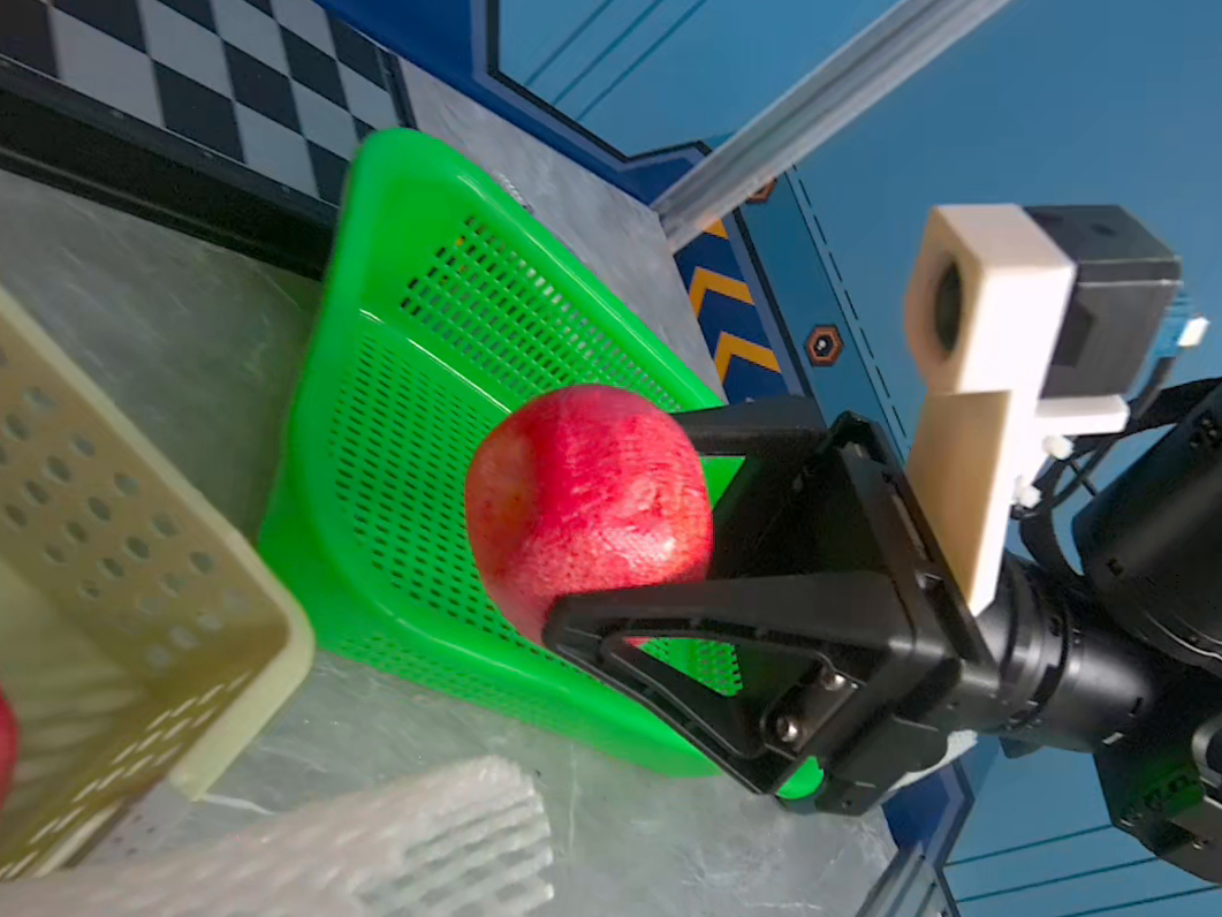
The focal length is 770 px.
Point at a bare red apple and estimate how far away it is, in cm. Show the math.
Pixel: (587, 501)
Edges: (470, 547), (698, 457)
Span in the image = √((698 − 470)² + (547 − 457)²) = 245 px
Physical span ≈ 5.7 cm
Depth = focal length × physical span / span in the image = 770 × 5.7 / 245 = 17.9 cm
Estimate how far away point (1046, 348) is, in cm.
16.2
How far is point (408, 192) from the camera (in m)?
0.385
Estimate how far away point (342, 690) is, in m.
0.344
